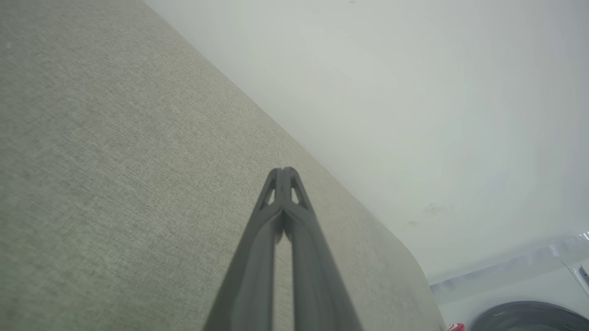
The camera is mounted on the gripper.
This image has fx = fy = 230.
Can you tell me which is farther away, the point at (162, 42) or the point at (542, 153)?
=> The point at (542, 153).
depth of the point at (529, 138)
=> 63.2 cm.
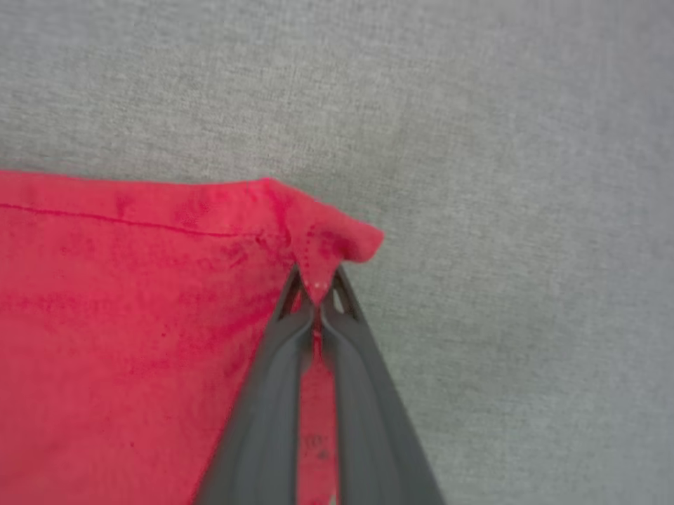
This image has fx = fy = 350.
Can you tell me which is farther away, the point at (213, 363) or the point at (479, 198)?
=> The point at (479, 198).
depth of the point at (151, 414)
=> 11.8 cm.
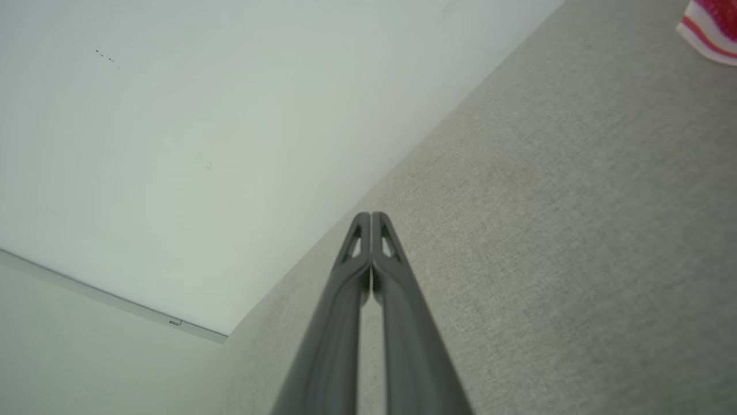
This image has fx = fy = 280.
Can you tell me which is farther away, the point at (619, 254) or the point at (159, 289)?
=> The point at (159, 289).
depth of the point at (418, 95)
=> 54.6 cm.
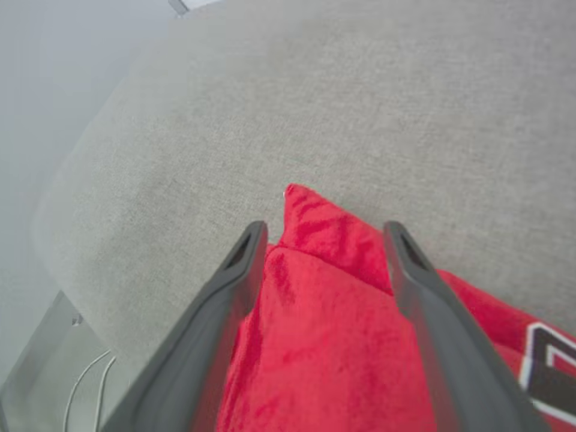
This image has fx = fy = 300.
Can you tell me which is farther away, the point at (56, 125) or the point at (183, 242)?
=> The point at (56, 125).
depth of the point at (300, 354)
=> 16.0 cm.
